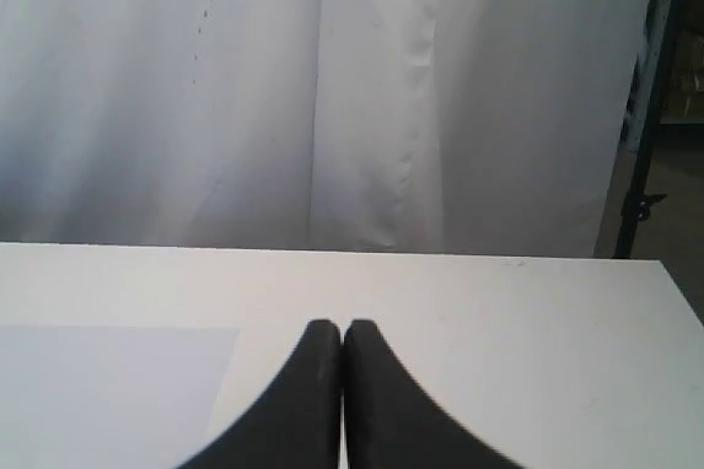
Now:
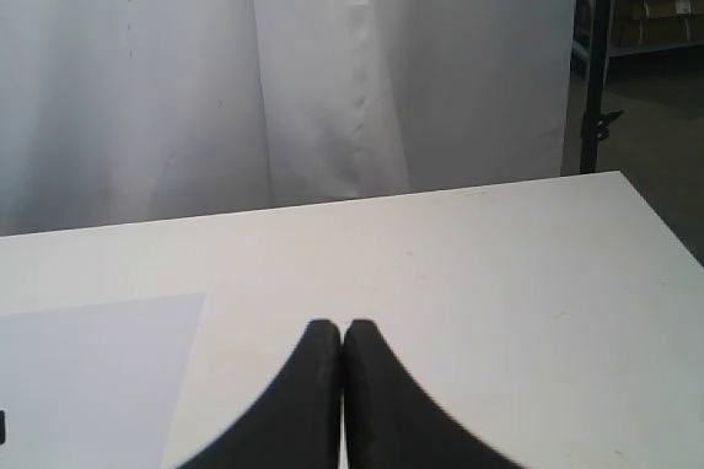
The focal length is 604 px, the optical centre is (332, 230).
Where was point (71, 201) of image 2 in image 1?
[116, 216]
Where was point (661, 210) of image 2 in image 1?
[690, 287]
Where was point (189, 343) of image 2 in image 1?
[218, 381]
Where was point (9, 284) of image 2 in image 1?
[51, 295]
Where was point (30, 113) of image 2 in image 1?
[90, 128]
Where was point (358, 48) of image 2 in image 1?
[412, 105]
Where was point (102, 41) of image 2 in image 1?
[168, 69]
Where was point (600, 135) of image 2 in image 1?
[641, 216]
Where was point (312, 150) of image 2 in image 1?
[354, 196]
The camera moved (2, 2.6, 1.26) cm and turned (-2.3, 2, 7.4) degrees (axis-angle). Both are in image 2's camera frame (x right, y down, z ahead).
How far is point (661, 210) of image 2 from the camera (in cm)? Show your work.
Match in image 1: (690, 287)
Lens distortion: small
Without the rotation = (690, 287) rotated by (2.3, -2, -7.4) degrees = (664, 218)
Parallax in y = 218 - 210 = 8 px, too small to triangulate
Depth by eye ≈ 209.3 cm
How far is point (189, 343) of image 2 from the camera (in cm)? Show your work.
Match in image 1: (218, 381)
Lens distortion: small
Without the rotation = (218, 381) rotated by (2.3, -2, -7.4) degrees = (216, 371)
Parallax in y = 371 - 343 = 28 px
Pixels from centre = 371 - 230 = 141 px
Depth = (focal length × move down - pixels from centre × move ahead) / parallax = (604 × 2.6 - 141 × 1.26) / 28 = (1570.4 - 177.66) / 28 = 1392.74 / 28 = 49.7 cm
